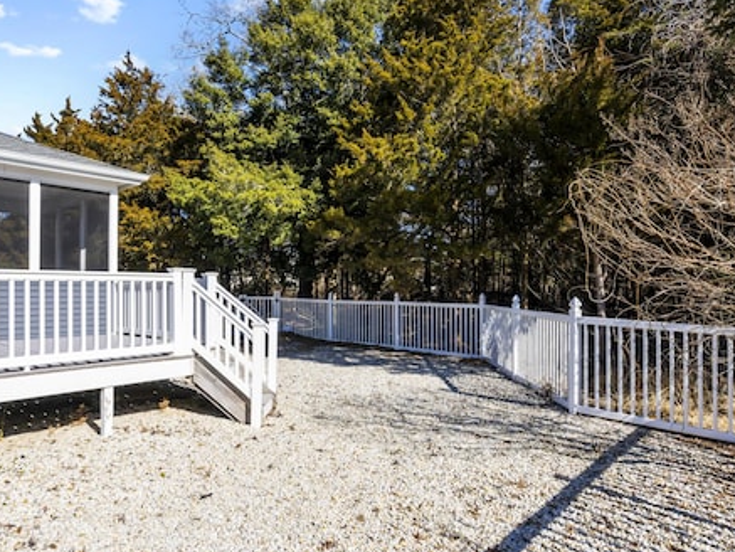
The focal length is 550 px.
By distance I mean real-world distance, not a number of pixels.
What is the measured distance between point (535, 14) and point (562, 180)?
31.2 ft

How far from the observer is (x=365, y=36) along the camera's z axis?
17136 mm

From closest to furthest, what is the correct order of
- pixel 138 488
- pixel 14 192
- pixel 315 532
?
pixel 315 532 < pixel 138 488 < pixel 14 192

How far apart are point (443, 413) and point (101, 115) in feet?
65.2

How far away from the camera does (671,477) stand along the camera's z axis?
449 cm

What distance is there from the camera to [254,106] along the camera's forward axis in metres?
17.1

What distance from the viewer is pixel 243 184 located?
48.5ft

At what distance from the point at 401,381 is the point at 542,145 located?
5.30m

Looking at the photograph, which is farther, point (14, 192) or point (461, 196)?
point (461, 196)

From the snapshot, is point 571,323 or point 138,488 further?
point 571,323

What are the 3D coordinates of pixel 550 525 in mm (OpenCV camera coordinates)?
(1155, 1587, 3615)

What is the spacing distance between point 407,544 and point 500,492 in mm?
1128

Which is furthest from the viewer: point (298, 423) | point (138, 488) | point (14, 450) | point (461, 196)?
point (461, 196)

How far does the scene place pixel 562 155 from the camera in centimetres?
1016

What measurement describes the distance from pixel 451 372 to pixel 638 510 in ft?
18.9

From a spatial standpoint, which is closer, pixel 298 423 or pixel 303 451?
pixel 303 451

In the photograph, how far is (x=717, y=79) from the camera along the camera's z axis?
8.83 meters

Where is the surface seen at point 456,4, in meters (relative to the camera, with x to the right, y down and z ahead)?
(2.19, -6.78, 13.66)

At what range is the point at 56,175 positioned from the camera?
7.02 m

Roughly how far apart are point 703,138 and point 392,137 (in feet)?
27.1

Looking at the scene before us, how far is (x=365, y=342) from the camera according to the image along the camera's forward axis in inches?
532

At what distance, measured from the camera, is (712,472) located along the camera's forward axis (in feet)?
15.2

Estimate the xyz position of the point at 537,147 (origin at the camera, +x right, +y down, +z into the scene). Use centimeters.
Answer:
(324, -249, 1075)
